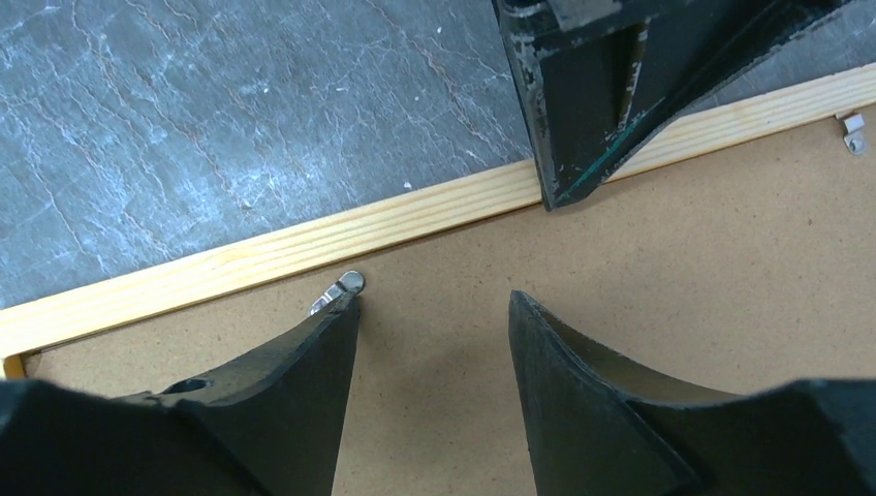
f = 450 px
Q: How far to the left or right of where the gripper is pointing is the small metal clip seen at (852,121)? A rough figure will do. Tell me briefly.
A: Probably 17 centimeters to the right.
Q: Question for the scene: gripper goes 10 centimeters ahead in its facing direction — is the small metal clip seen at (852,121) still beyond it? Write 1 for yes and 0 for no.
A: 0
